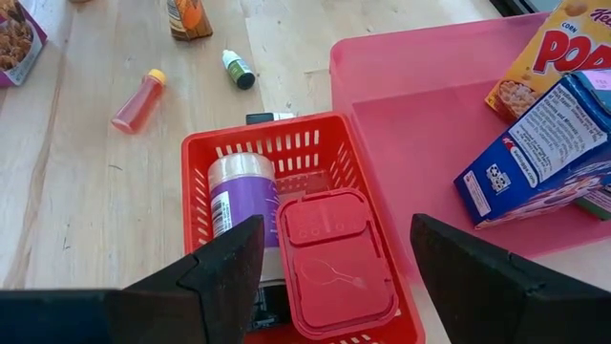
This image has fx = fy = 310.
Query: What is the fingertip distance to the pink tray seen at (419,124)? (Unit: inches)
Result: 8.3 inches.
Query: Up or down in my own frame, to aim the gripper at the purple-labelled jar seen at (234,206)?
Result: Down.
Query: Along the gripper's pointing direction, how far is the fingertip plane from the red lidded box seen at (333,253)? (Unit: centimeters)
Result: 2.4 centimeters.
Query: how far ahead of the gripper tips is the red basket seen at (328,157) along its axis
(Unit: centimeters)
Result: 13.4 centimeters.
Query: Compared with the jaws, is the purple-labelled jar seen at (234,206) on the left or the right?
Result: Left.
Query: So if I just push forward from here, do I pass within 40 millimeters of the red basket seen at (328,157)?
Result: Yes.
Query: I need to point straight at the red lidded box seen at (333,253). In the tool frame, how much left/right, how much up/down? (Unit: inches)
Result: Right 0.1 inches and down 1.1 inches.
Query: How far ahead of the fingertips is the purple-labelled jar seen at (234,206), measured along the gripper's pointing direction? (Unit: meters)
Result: 0.076 meters.
